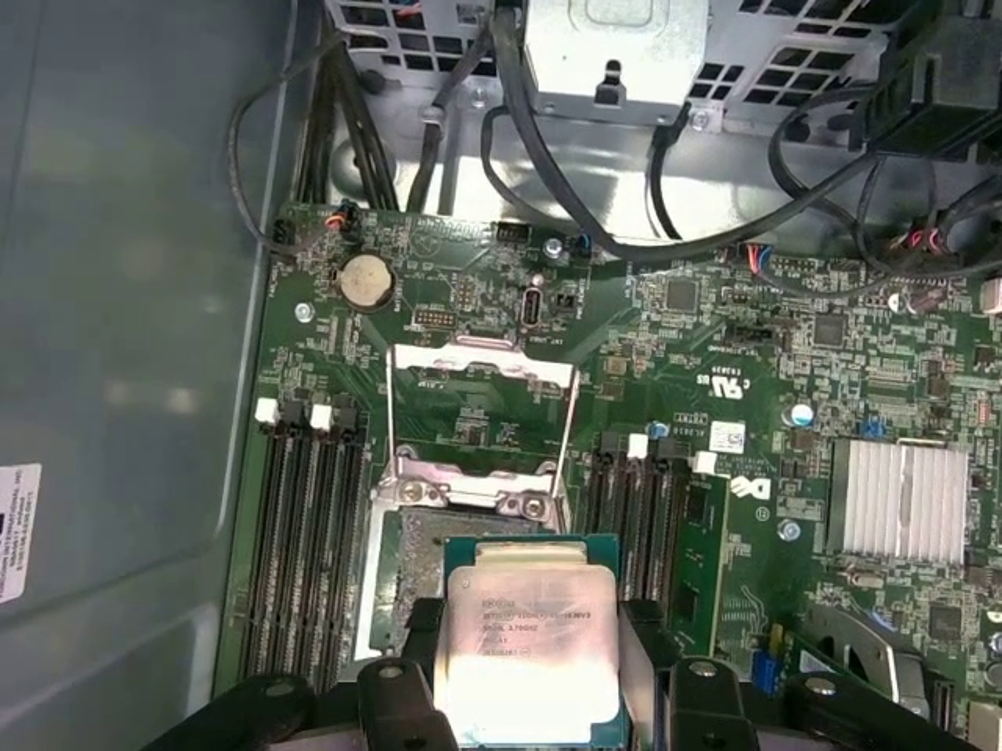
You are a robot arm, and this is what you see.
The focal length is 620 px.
1. Before I do anything, I need to know how wide the coin battery is.
A. 0.022 m B. 0.047 m C. 0.100 m D. 0.010 m
A.
2. Could you tell me how far apart the cpu cover seen at (482, 354) and the finned heatsink seen at (894, 498) really are?
A. 0.160 m B. 0.036 m C. 0.076 m
A.
